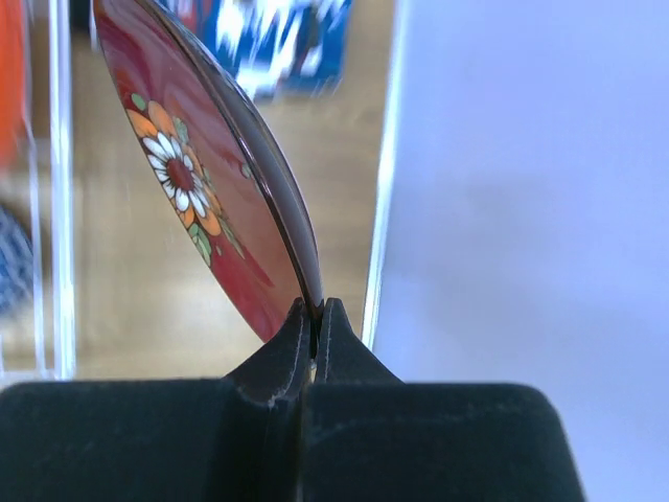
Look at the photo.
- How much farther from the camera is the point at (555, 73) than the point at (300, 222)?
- ~16.4 centimeters
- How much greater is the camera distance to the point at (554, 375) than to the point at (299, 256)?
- ~16.7 centimeters
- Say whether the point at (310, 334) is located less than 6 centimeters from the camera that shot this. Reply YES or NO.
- NO
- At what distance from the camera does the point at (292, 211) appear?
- ~11.7 centimeters
